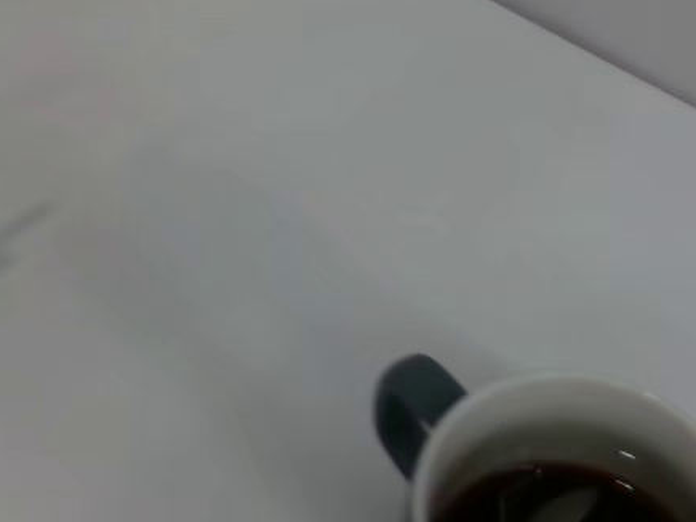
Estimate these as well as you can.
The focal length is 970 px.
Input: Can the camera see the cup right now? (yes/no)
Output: yes
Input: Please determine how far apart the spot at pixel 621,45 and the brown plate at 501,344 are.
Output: This image doesn't seem to have a brown plate in it.
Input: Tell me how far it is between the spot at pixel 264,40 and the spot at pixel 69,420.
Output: 8.8 inches
